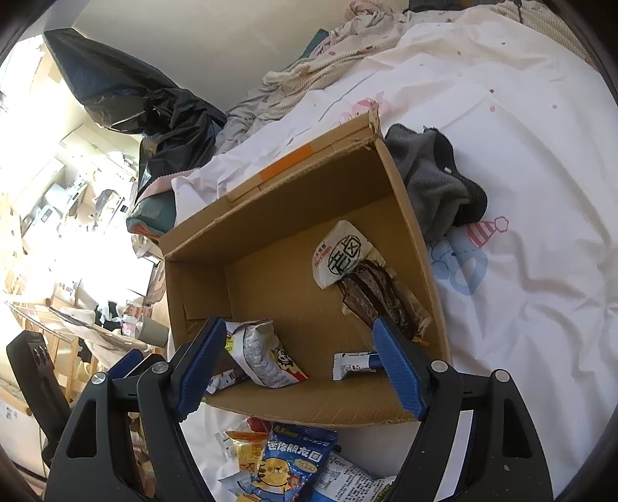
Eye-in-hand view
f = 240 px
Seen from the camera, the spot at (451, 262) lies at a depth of 21 centimetres.
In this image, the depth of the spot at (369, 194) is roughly 21 centimetres.
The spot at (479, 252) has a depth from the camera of 19 centimetres.
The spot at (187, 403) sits 6 centimetres from the camera.
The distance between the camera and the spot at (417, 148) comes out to 22 centimetres.
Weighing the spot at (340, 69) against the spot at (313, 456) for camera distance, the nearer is the spot at (313, 456).
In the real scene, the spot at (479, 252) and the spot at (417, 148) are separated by 13 centimetres, point to point.
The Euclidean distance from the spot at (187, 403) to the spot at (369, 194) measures 21 centimetres.
